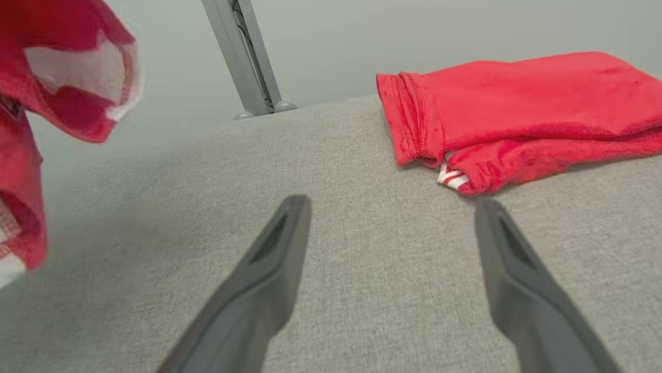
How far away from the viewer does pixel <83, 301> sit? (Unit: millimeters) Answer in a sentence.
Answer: The depth is 258 mm.
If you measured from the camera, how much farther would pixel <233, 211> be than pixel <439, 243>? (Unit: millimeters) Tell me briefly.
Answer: By about 66 mm.
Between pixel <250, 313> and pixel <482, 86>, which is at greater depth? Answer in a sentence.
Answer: Pixel <482, 86> is further.
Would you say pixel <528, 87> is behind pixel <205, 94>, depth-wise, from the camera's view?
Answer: No
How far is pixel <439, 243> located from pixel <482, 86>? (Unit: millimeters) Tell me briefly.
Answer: Around 160 mm, point to point.
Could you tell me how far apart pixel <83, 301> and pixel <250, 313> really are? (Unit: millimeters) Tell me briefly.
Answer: Around 225 mm.
